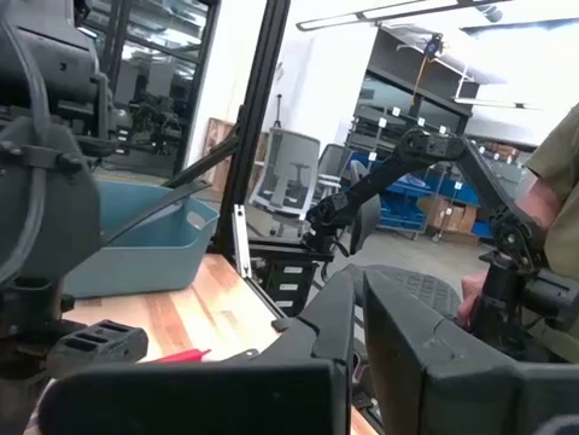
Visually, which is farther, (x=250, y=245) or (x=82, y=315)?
(x=250, y=245)

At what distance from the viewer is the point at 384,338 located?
0.08 metres

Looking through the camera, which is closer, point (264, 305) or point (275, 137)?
point (264, 305)

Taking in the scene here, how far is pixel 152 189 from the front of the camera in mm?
686

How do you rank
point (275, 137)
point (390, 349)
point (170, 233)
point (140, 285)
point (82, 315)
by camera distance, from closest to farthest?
point (390, 349)
point (82, 315)
point (140, 285)
point (170, 233)
point (275, 137)

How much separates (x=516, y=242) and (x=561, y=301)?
0.302ft

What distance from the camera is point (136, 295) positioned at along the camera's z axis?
1.843ft

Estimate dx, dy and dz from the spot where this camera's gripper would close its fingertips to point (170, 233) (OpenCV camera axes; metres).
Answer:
(-0.217, 0.007, 0.567)

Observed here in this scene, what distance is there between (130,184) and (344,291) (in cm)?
64.1

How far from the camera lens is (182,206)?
2.204ft

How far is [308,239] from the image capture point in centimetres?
92.7

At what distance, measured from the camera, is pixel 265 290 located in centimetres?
88.4

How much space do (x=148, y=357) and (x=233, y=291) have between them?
0.22 meters

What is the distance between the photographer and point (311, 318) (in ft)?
0.25

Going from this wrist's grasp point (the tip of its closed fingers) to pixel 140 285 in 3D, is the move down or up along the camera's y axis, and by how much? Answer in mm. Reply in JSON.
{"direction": "down", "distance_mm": 74}

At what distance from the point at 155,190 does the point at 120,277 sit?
197mm

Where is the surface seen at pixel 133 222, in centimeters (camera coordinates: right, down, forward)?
(-23.2, 0.8, 60.8)

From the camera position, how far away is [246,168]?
2.530ft

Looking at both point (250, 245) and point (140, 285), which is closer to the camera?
point (140, 285)

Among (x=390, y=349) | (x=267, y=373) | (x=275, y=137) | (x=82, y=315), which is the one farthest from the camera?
(x=275, y=137)

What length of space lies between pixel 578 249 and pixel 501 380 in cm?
58.9

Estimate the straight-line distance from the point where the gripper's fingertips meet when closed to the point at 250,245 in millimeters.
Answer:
751

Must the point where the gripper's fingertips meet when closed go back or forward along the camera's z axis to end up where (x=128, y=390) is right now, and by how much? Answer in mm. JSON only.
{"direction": "back", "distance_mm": 71}

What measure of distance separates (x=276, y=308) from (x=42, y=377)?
40.7 centimetres

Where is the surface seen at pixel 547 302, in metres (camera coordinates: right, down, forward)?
(0.334, 0.110, 0.473)

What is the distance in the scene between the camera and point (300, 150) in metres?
3.29

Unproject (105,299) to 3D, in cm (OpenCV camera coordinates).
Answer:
(-23.9, 10.7, 53.2)
